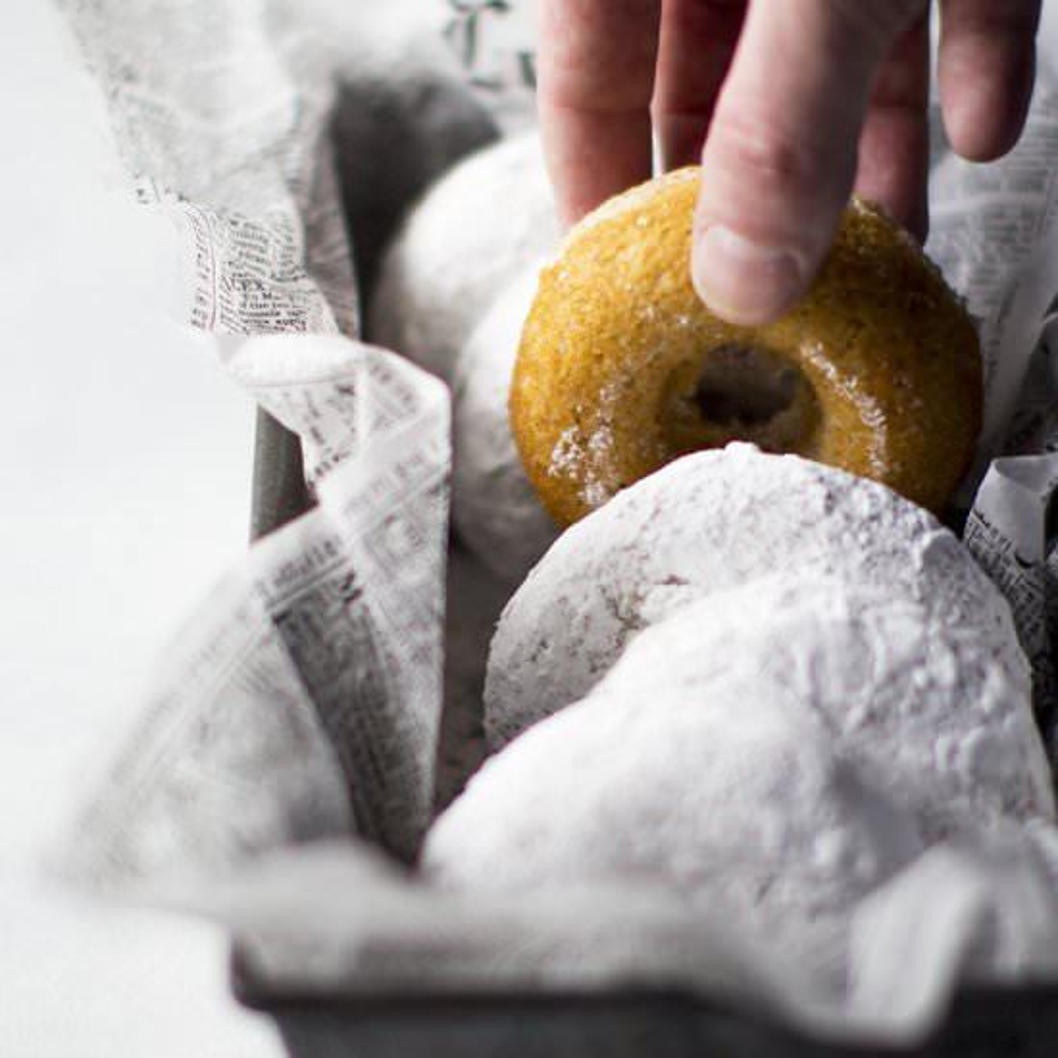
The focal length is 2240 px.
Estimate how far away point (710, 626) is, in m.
0.316
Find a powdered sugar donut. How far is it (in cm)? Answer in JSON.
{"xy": [708, 556], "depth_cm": 33.6}
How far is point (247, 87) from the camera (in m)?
0.426
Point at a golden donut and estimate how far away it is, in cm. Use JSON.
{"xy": [733, 379], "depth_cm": 38.0}
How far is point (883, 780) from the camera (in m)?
0.304
